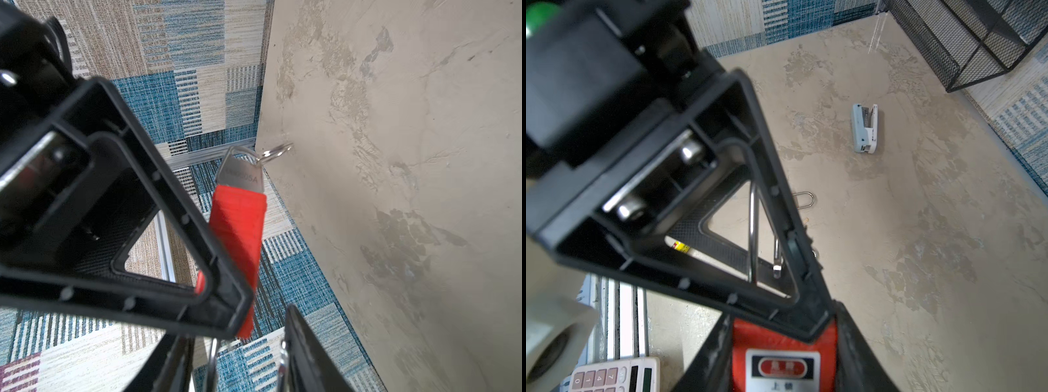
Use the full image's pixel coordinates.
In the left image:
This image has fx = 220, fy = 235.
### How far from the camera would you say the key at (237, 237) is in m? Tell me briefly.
The camera is 0.078 m from the key at (237, 237).

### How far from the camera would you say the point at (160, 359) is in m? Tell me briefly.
The camera is 0.063 m from the point at (160, 359).

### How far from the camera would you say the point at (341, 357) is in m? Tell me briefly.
The camera is 0.533 m from the point at (341, 357).

